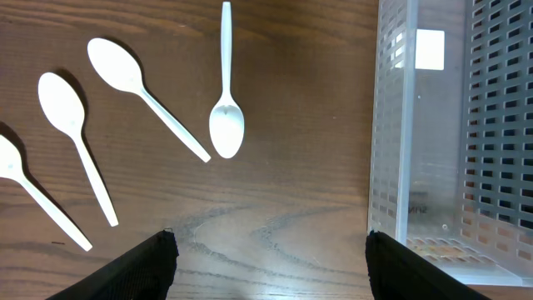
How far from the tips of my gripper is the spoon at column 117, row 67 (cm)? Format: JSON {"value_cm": 27.5}
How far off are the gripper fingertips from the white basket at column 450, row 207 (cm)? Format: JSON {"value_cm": 30.1}
